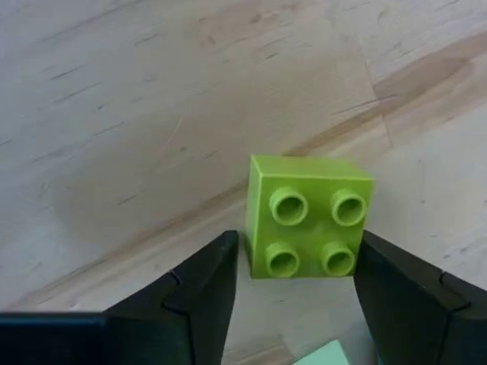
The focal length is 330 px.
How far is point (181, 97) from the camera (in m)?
0.090
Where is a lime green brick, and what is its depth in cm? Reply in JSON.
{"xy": [310, 219], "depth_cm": 8.8}
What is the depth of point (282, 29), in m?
0.088
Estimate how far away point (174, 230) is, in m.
0.104
